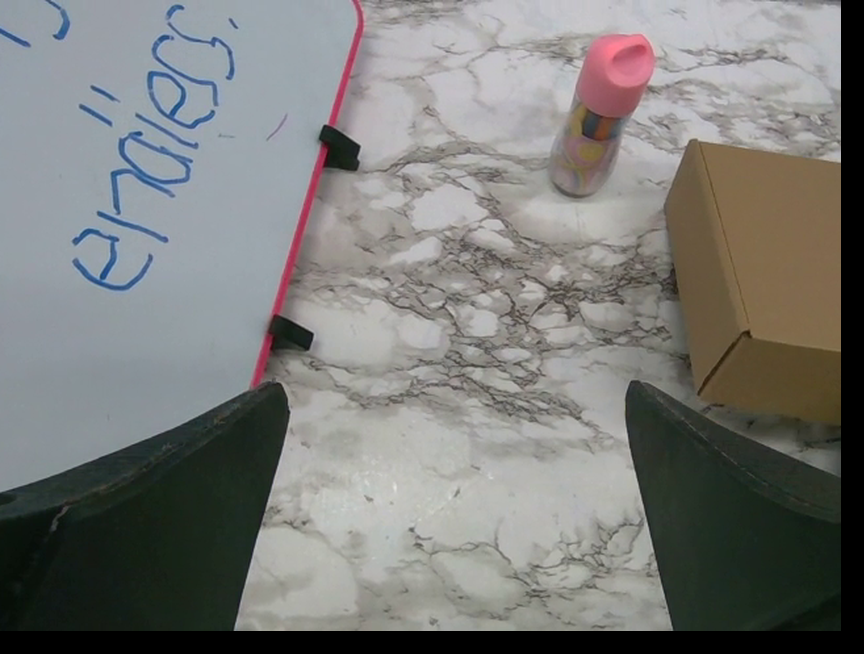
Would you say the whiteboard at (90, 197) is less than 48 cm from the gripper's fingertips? yep
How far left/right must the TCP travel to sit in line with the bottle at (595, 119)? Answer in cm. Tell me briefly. That's 8.2 cm to the right.
